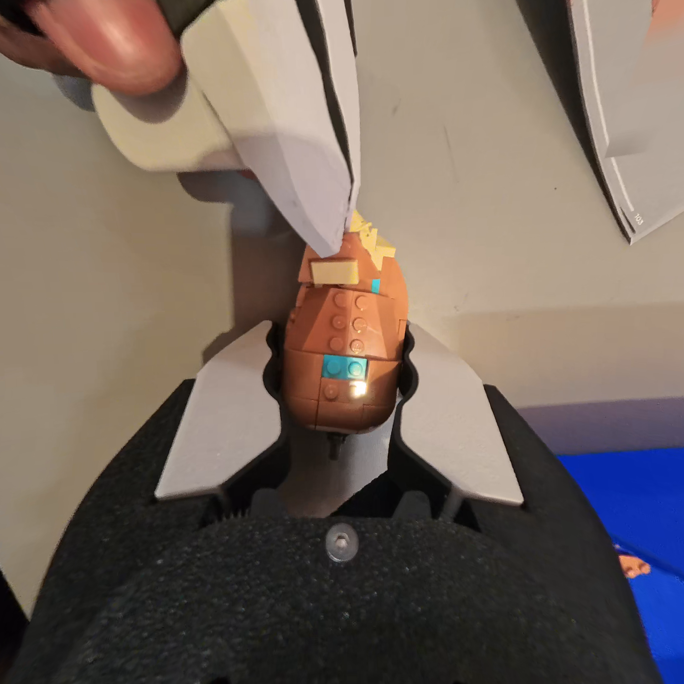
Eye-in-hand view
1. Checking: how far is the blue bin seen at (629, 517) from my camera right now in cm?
10.6
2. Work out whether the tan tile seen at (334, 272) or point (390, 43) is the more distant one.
point (390, 43)
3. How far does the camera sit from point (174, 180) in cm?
13.5
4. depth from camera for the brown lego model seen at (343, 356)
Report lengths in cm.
10.3
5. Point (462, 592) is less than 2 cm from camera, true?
nope
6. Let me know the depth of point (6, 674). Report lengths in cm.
15.2
